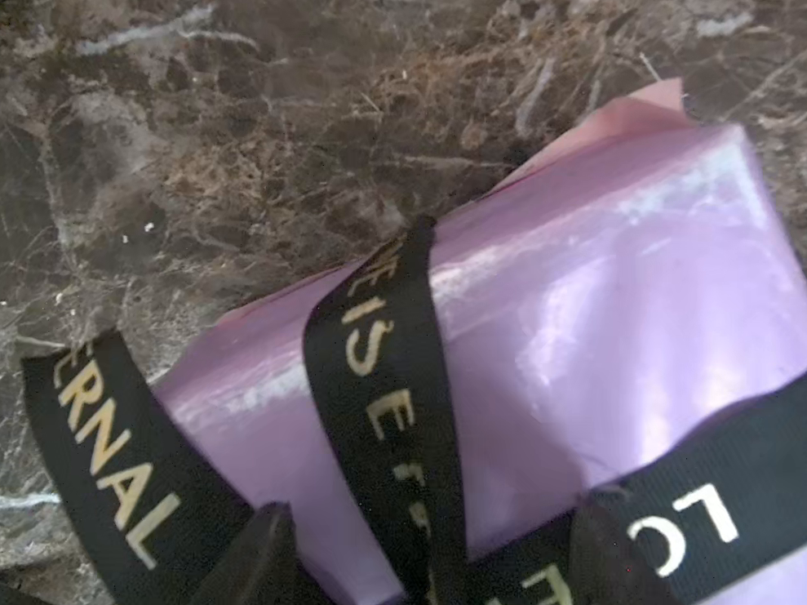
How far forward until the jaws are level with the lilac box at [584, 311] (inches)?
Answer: 0.6 inches more.
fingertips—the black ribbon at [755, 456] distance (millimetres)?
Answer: Something like 57 millimetres.
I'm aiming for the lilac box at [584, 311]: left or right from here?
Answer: Right for the lilac box at [584, 311].
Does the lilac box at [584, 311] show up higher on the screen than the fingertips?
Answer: Yes.
